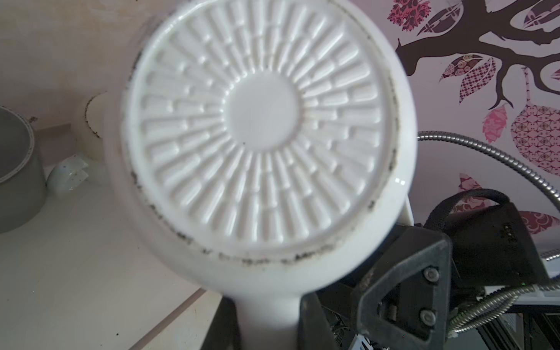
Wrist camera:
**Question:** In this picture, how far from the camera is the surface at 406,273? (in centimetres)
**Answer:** 14.2 centimetres

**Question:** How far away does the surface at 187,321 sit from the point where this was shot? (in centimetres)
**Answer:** 33.7 centimetres

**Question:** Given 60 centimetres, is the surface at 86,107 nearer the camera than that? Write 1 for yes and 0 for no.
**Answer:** 1

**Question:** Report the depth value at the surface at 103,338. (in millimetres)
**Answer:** 282 millimetres

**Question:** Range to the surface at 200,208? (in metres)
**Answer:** 0.063 metres

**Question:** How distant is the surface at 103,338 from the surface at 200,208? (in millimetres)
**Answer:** 316 millimetres

